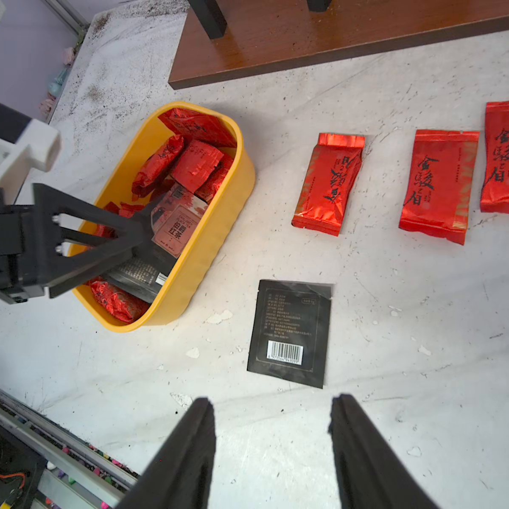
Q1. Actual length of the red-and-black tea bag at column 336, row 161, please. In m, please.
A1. Approx. 0.104 m.

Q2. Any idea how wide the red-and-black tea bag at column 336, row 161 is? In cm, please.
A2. Approx. 5.2 cm.

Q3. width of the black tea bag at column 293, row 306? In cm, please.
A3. Approx. 7.7 cm.

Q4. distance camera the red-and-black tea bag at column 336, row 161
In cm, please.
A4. Approx. 30.5 cm.

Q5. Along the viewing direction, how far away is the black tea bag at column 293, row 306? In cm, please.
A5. Approx. 29.1 cm.

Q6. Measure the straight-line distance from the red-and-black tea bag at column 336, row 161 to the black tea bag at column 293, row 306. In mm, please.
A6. Approx. 149 mm.

